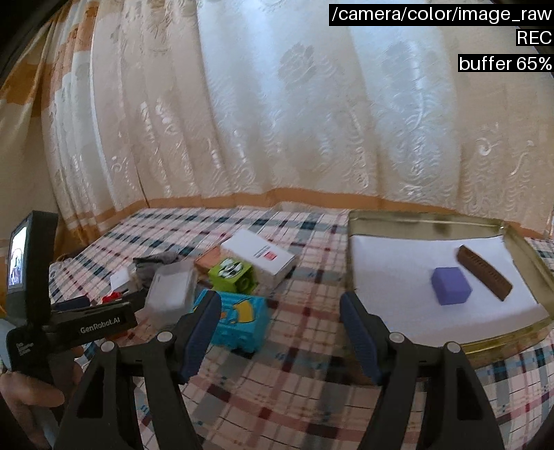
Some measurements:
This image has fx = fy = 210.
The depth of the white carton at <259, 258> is 9.0 inches.
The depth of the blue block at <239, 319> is 6.3 inches.
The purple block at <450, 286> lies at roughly 6.2 inches from the camera.
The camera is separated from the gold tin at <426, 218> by 9.5 inches.
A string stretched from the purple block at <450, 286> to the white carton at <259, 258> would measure 8.1 inches.
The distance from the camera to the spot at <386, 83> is 8.7 inches.
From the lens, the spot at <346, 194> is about 13.6 inches away.
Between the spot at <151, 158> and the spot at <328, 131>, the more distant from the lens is the spot at <151, 158>.
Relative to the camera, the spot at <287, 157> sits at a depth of 14.3 inches.
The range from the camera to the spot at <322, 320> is 7.4 inches.
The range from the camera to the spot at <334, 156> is 12.4 inches.
